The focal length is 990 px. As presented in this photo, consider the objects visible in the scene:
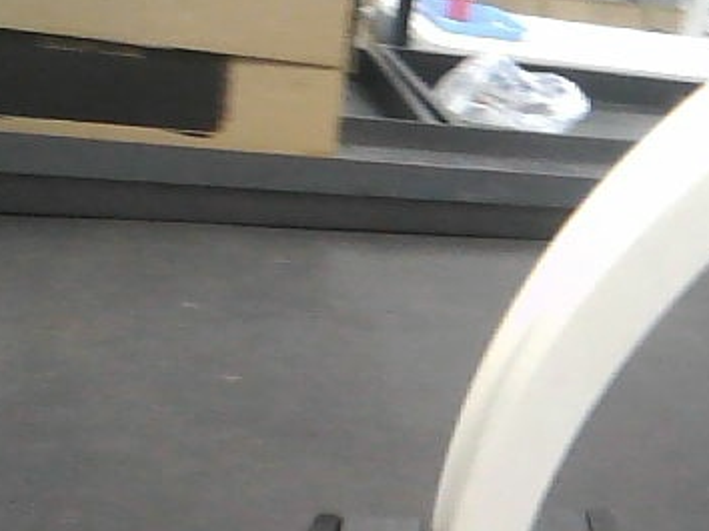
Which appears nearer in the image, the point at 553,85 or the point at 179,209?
the point at 179,209

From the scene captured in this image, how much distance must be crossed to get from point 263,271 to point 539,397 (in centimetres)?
80.3

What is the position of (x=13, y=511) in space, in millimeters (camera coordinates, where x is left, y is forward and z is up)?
(189, 573, -138)

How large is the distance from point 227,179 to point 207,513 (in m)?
0.418

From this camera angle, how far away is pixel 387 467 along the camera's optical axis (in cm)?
65.3

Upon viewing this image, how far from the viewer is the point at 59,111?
91.1 centimetres

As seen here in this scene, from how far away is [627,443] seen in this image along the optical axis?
71.6 centimetres

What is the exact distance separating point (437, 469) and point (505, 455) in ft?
1.892

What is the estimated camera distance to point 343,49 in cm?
94.0

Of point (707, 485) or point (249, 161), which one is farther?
point (249, 161)

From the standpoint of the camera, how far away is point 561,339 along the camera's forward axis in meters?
0.093

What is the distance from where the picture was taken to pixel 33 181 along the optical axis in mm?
909

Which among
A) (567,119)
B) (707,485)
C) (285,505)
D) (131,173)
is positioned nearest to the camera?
(285,505)

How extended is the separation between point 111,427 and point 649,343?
1.524 feet

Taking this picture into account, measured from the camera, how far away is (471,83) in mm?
1733

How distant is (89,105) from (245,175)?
0.147 metres

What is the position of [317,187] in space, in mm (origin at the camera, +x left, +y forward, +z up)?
(35, 961, 75)

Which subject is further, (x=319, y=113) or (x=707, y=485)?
(x=319, y=113)

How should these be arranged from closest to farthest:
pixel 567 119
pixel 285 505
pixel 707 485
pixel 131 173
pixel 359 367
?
pixel 285 505
pixel 707 485
pixel 359 367
pixel 131 173
pixel 567 119

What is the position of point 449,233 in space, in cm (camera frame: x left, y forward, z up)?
(-9.8, 102.3, 3.3)

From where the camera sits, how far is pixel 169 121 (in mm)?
936

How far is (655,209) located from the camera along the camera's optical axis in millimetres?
91

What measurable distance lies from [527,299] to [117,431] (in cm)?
58.2
